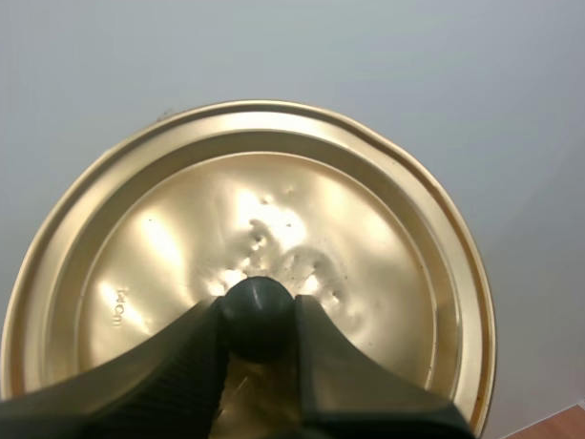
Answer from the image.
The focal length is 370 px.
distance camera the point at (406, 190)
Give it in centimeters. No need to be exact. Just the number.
14
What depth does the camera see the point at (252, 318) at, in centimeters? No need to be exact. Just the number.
11
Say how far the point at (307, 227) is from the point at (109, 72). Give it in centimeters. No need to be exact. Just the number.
25
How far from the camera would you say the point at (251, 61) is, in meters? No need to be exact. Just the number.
0.32
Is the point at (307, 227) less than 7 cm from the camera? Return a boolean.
False
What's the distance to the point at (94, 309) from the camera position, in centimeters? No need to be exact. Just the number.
14
